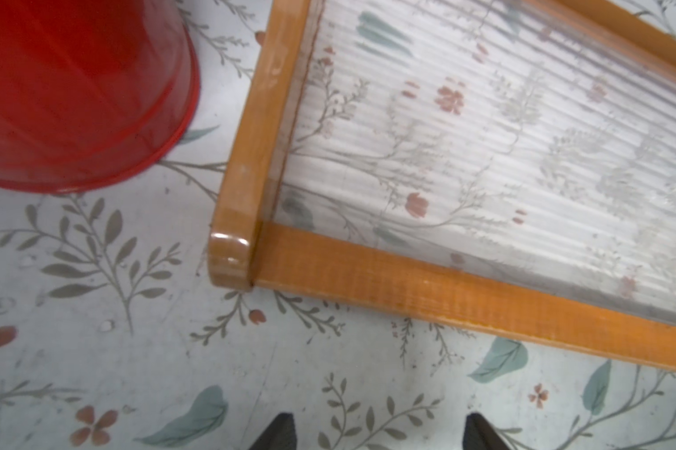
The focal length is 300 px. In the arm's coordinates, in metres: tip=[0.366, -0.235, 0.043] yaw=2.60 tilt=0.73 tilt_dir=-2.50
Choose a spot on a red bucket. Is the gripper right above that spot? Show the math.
Red bucket: pixel (65, 83)
Where the gripper would land: (354, 405)
Offset right in the picture ≈ -0.085 m
Offset up in the picture ≈ 0.085 m
Picture right, in the arm's axes = (cos(yaw), sin(yaw)) = (cos(2.60), sin(2.60)) = (-0.857, 0.516)
Picture up, in the arm's axes = (-sin(yaw), cos(yaw)) = (-0.516, -0.857)
Move = offset right × picture right + offset up × picture up = -0.085 × (-0.857, 0.516) + 0.085 × (-0.516, -0.857) = (0.029, -0.117) m
Target = tip + move = (0.366, -0.235) + (0.029, -0.117) = (0.395, -0.352) m
Distance to move = √(0.029² + (-0.117)²) = 0.121 m
Lined up (within 0.02 m)? 0.121 ≥ 0.02, so no
